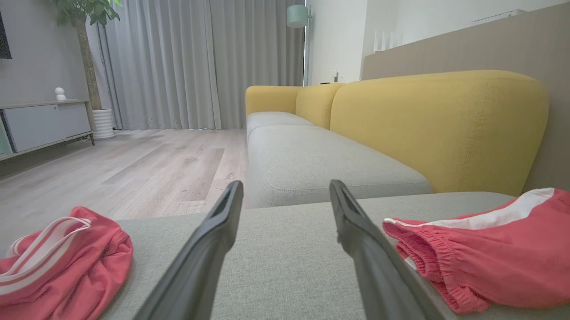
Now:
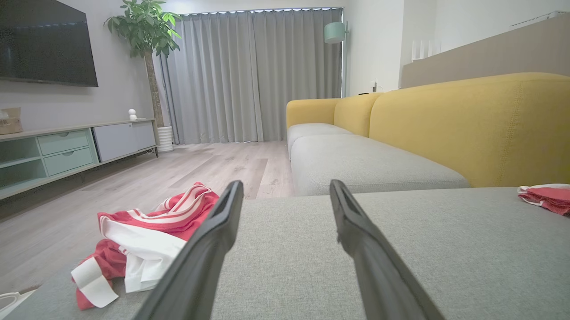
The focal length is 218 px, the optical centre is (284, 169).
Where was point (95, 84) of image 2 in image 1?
[7, 55]
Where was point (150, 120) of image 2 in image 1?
[82, 102]
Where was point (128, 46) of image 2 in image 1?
[54, 10]
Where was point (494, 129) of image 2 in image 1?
[458, 128]
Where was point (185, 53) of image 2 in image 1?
[128, 24]
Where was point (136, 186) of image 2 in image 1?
[60, 182]
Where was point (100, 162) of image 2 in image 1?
[15, 152]
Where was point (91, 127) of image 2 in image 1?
[1, 109]
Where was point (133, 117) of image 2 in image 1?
[61, 97]
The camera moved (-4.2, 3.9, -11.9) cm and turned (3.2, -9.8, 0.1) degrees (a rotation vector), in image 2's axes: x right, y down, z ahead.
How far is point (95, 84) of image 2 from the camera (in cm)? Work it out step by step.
Same point in image 1: (7, 55)
Lens distortion: too large to triangulate
Estimated depth ≈ 216.6 cm
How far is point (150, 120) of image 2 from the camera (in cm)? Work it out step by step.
Same point in image 1: (82, 102)
Lens distortion: too large to triangulate
Estimated depth ≈ 266.5 cm
